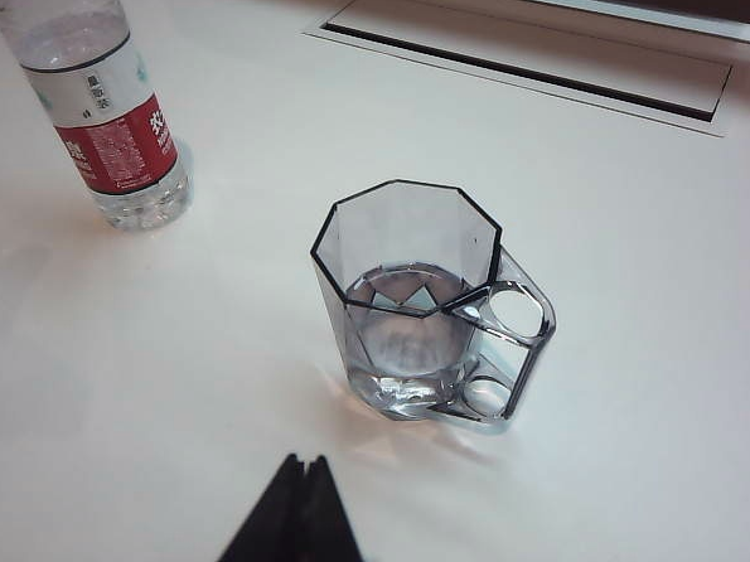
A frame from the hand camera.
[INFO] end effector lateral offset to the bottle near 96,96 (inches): 6 to the left
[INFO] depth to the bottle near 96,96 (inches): 13
